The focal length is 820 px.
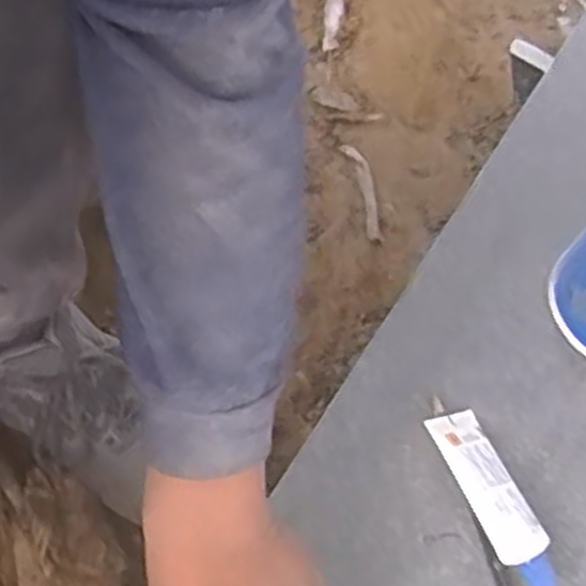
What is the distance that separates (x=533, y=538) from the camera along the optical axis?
471 millimetres

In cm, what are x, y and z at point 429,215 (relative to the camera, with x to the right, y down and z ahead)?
(11.9, -6.8, 74.8)

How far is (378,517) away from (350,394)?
0.257ft

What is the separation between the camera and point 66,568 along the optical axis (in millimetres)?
593

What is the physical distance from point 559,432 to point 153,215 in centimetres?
33.7

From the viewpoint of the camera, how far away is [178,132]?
0.895 feet

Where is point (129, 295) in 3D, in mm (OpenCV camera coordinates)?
(-63, 1, 309)

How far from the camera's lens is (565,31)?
88.5 centimetres

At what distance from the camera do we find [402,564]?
48.0 centimetres

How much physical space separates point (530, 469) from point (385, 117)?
41.0 centimetres

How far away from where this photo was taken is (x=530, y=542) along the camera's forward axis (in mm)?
471

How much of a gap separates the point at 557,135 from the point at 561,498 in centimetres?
27.2

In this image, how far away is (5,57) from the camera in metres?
0.269

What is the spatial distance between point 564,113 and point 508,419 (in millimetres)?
257

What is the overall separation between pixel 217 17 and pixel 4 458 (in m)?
0.472

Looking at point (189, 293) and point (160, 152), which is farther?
point (189, 293)

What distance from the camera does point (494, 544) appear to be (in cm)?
47.4

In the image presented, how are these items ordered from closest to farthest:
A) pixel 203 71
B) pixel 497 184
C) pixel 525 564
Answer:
pixel 203 71 < pixel 525 564 < pixel 497 184

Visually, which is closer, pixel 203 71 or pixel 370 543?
pixel 203 71

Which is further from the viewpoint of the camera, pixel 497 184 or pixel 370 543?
pixel 497 184

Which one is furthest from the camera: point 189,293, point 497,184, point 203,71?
point 497,184

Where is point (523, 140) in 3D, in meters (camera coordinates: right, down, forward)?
(0.168, -0.111, 0.626)

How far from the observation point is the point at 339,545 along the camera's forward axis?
1.569 ft
